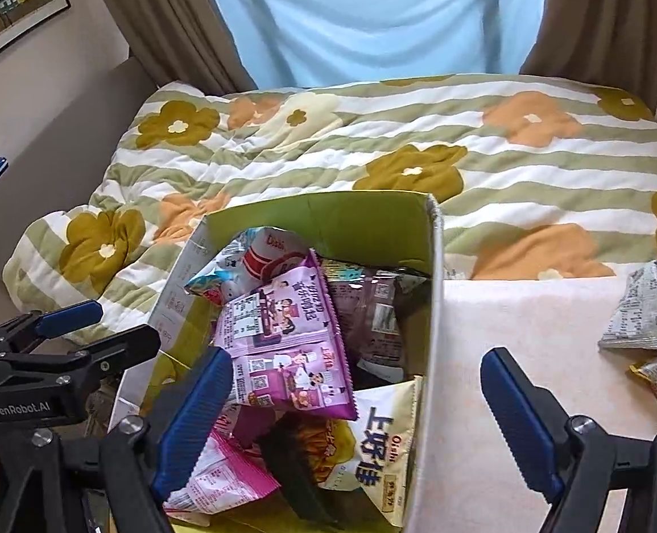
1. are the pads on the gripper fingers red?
no, they're blue
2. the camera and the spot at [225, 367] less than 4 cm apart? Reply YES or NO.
NO
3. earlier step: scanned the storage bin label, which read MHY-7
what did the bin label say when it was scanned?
it said MHY-7
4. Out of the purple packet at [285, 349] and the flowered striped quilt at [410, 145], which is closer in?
the purple packet
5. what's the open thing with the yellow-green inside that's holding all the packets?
it's an open box.
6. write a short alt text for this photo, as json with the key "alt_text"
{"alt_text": "robot grippers around an open box of colorful snack packets, with a floral bedspread behind"}
